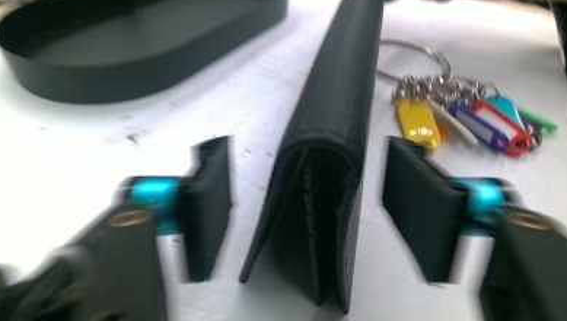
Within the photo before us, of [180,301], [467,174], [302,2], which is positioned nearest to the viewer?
[180,301]

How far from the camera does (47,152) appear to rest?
0.611ft

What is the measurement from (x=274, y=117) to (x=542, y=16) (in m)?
0.439

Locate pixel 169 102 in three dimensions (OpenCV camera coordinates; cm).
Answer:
(-8.3, -4.2, 22.9)

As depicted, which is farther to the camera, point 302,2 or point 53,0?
point 302,2

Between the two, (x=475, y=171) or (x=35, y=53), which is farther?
(x=35, y=53)

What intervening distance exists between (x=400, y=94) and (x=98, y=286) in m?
0.244

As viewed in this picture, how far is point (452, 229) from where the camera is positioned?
3.01 inches

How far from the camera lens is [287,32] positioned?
0.328m

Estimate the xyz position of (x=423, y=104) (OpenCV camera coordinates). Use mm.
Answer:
(102, -41, 231)

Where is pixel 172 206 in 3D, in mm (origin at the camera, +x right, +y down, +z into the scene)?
(-28, 12, 81)

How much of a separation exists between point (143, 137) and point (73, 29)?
0.180 meters

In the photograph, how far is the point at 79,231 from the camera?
0.152 meters

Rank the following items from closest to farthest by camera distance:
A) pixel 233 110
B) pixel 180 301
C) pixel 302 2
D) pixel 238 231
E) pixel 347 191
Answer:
pixel 347 191, pixel 180 301, pixel 238 231, pixel 233 110, pixel 302 2

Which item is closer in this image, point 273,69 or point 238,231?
point 238,231

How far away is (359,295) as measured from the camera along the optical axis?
0.142m

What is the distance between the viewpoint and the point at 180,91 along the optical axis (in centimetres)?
24.0

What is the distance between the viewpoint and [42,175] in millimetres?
174

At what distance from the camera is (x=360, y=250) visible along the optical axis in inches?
6.20

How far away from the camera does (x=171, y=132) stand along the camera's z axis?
20.7 centimetres

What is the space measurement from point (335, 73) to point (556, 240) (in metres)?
0.077

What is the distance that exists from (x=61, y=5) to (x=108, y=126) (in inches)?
6.59

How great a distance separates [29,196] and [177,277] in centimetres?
9.9
